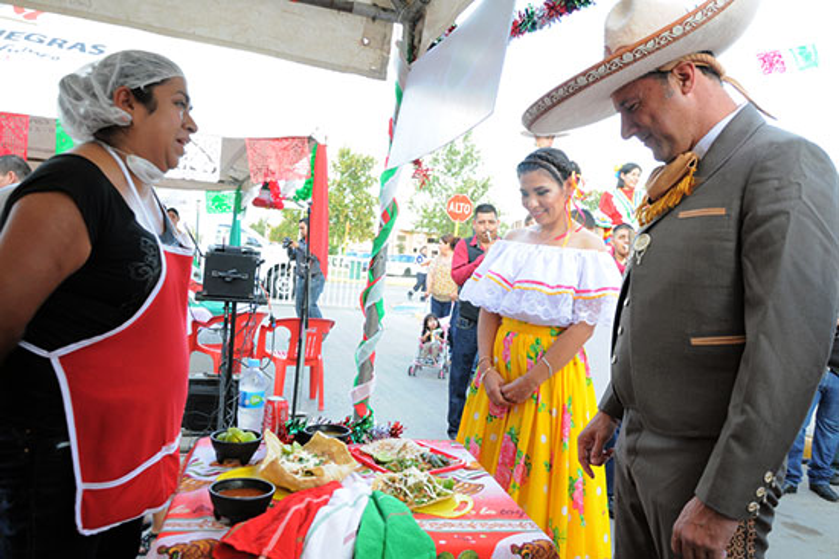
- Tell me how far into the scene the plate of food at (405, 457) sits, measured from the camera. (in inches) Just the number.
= 61.8
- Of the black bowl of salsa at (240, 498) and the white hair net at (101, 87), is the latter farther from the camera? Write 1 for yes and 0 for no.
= 1
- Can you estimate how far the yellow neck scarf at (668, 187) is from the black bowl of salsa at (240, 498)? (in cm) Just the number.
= 98.9
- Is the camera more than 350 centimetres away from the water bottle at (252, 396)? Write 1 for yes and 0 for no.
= 0
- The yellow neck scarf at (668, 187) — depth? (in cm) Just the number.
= 124.3
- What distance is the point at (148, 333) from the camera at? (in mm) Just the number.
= 1297
